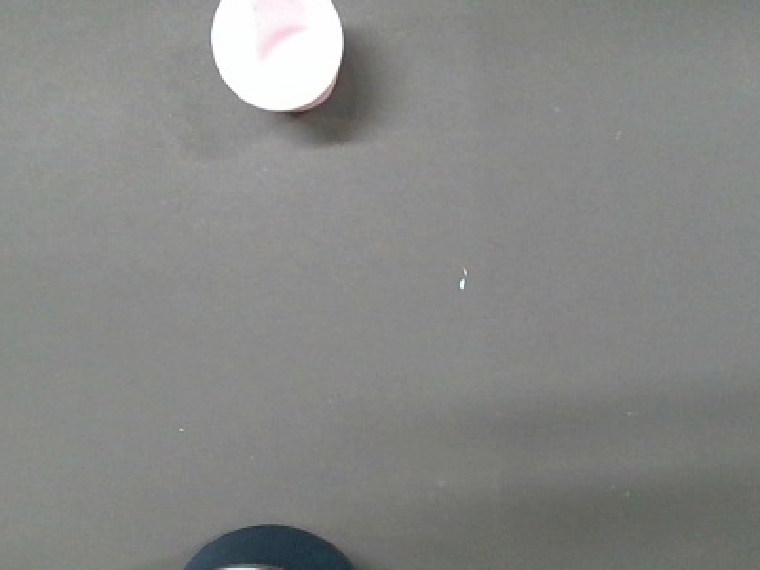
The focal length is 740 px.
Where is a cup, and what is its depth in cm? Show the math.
Pixel: (276, 27)
Edges: (211, 40), (342, 40)
Size in the image = 342 - 211 = 131 px
Physical size ≈ 7.5 cm
Distance from the camera = focal length * physical size / size in the image = 740 * 7.5 / 131 = 42.4 cm
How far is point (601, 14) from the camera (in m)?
0.494
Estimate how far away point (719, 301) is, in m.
0.542
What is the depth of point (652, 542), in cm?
58.7
